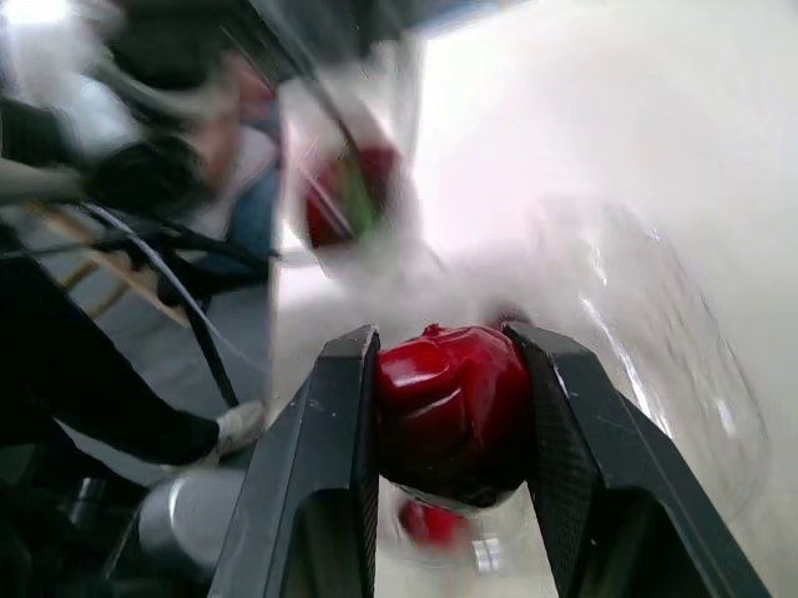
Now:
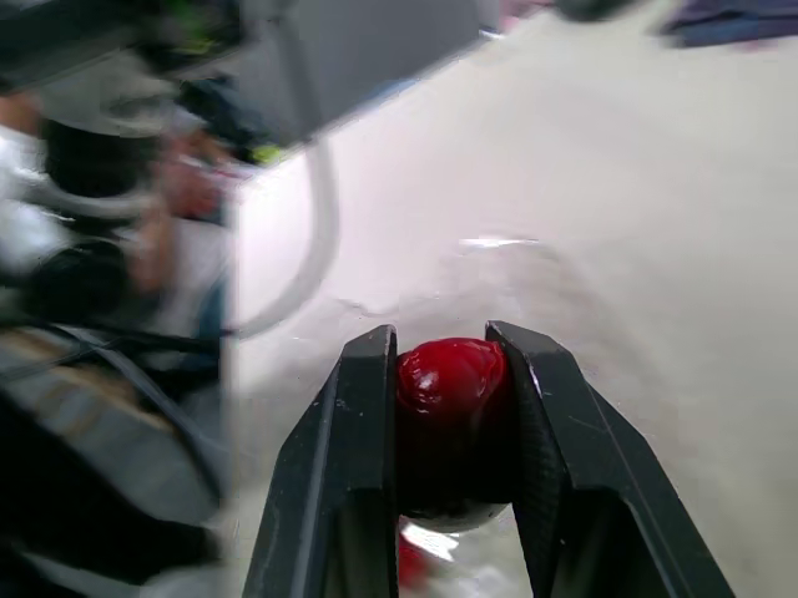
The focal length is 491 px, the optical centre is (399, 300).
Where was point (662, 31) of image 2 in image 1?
out of view
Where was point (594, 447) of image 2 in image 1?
on the gripper
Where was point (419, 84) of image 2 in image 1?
[502, 11]
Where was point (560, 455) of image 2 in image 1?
on the gripper
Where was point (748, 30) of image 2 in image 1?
out of view
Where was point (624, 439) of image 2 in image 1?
on the gripper
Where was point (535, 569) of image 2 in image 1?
on the gripper
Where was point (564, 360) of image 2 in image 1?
on the gripper
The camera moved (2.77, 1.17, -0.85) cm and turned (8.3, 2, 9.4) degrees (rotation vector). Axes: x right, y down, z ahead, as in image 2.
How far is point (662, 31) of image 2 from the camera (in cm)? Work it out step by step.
Match in image 1: out of view, so can't triangulate
Depth ≈ 47.4 cm
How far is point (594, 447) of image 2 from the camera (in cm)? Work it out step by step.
Match in image 1: it moves with the camera, so can't triangulate
Depth ≈ 6.1 cm
